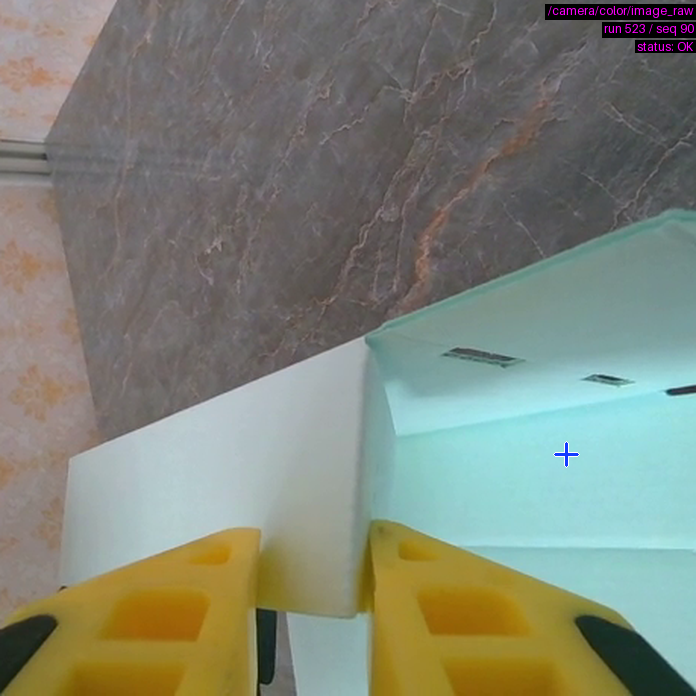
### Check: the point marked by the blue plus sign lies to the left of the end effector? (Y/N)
N

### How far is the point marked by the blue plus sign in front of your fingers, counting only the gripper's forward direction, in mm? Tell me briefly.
Roughly 76 millimeters ahead of the tips.

